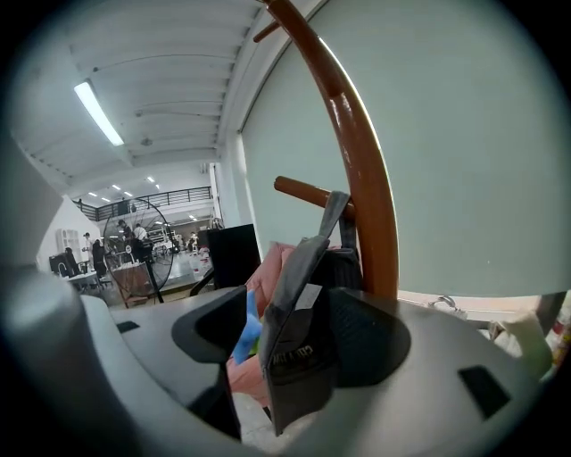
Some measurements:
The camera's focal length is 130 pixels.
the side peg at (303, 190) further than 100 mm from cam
Yep.
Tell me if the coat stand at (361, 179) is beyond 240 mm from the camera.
Nope.
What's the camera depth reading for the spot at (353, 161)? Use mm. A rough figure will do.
107
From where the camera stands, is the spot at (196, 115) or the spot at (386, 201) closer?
spot at (386, 201)
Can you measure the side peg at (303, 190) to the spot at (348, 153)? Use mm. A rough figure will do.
55
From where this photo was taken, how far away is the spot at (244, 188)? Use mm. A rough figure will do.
2072
